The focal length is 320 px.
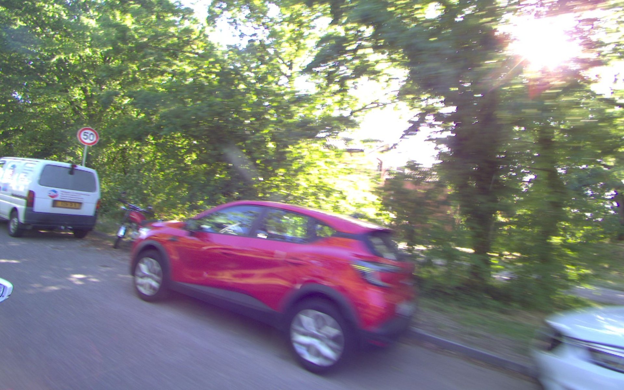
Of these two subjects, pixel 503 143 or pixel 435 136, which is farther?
pixel 503 143

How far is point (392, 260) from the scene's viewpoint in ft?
11.0

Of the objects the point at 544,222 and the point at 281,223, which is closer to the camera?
the point at 281,223

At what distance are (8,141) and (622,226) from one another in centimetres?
3435

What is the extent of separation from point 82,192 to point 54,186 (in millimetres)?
588

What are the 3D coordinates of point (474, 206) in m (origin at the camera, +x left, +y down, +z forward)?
(-3.57, 0.07, 7.08)

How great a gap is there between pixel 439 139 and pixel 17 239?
9.17 meters

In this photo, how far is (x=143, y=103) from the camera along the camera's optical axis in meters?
7.84

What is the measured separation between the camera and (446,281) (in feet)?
21.3

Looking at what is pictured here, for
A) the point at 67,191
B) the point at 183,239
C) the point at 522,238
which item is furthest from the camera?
the point at 522,238

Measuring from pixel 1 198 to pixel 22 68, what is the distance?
726 centimetres

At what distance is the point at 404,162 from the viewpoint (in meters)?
6.15

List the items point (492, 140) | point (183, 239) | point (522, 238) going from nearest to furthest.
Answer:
point (183, 239), point (492, 140), point (522, 238)

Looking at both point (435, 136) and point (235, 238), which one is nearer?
point (235, 238)

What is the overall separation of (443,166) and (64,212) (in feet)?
27.9

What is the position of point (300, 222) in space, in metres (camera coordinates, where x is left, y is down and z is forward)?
(0.16, 0.20, 3.71)

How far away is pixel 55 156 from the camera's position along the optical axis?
45.9 feet

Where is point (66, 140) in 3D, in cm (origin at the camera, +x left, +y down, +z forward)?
(1018, -250, 1321)

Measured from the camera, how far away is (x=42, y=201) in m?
7.13

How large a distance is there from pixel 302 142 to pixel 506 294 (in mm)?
5727

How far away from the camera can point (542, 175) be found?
889 cm

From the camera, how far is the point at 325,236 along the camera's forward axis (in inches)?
135

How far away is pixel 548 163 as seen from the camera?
21.2ft
